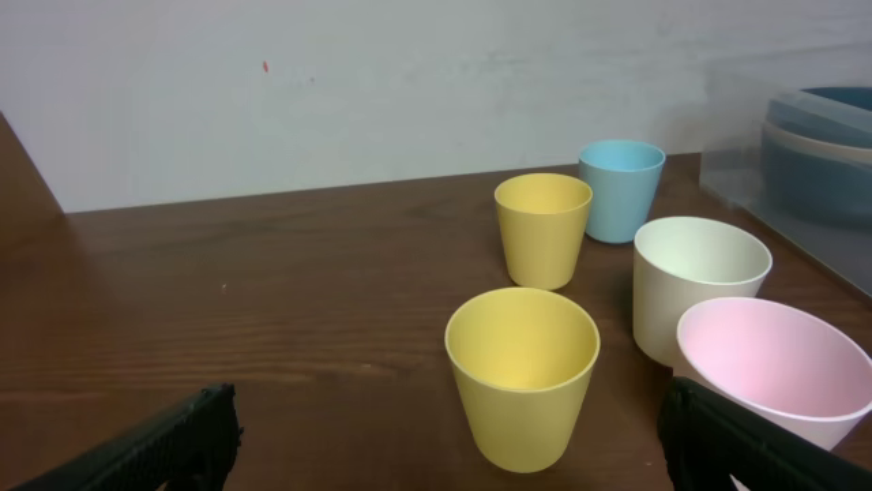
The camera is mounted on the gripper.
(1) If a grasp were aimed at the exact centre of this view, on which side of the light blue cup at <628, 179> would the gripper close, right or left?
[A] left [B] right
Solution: A
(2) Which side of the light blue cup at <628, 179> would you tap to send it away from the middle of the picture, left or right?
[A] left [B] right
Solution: A
